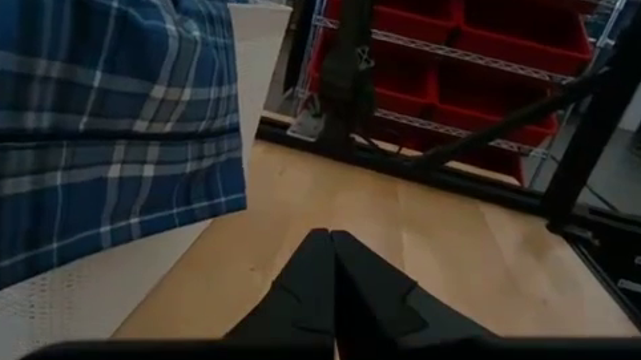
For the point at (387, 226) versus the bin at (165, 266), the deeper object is the point at (387, 226).
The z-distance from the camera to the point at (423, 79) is 196.6 centimetres.
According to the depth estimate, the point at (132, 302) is 29.7 centimetres from the camera.
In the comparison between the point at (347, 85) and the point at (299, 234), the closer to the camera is the point at (299, 234).
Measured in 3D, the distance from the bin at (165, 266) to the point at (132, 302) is 5.1 centimetres.
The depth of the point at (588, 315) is 46.1 centimetres.
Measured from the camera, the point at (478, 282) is 46.5 centimetres away.
